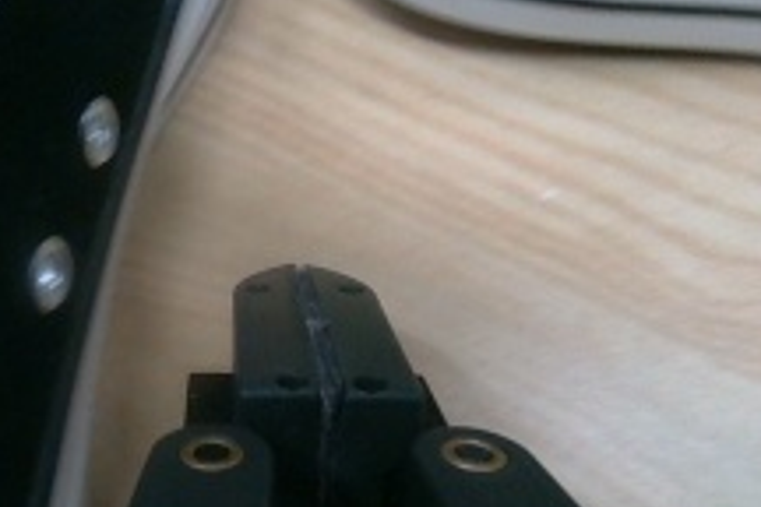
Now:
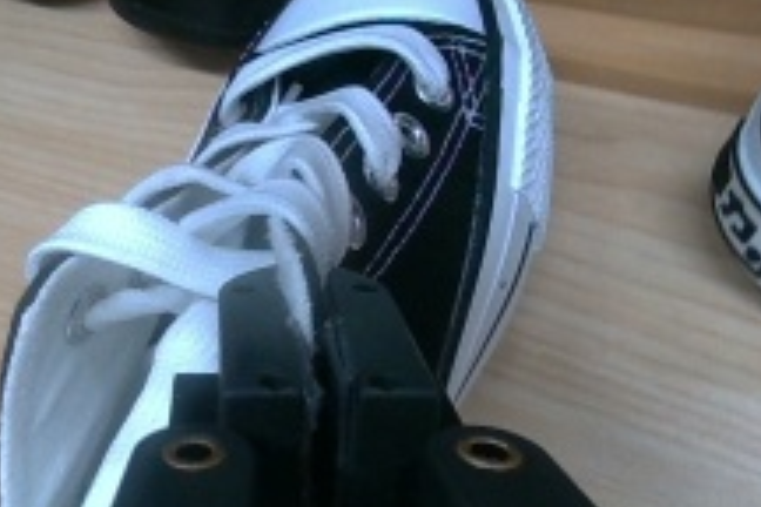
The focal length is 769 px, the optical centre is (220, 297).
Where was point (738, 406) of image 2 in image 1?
[297, 102]
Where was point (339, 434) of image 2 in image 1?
on the gripper
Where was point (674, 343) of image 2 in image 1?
[251, 32]
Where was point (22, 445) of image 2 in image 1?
moved
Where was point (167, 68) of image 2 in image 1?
out of view
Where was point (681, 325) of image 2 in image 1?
[265, 15]
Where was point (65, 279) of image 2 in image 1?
out of view
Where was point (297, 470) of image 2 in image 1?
on the gripper
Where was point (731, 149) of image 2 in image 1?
out of view
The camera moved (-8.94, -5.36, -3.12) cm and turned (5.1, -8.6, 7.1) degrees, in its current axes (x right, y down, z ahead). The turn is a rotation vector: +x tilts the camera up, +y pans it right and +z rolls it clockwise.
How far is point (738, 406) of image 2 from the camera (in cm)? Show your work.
Match in image 1: (297, 102)
Lens distortion: small
Without the rotation = (297, 102) rotated by (-5.1, 8.6, -7.1) degrees = (392, 154)
Disparity in x = 392 - 738 = -346 px
Pixels from centre = 392 - 220 = 172 px
Depth = (focal length * move right - pixels from centre * move ahead) / disparity = (769 * (-8.94) - 172 * (-3.12)) / (-346) = (-6874.86 - (-536.64)) / (-346) = -6338.22 / (-346) = 18.3 cm
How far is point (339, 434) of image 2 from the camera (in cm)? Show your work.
Match in image 1: it moves with the camera, so can't triangulate
Depth by eye ~ 8.0 cm
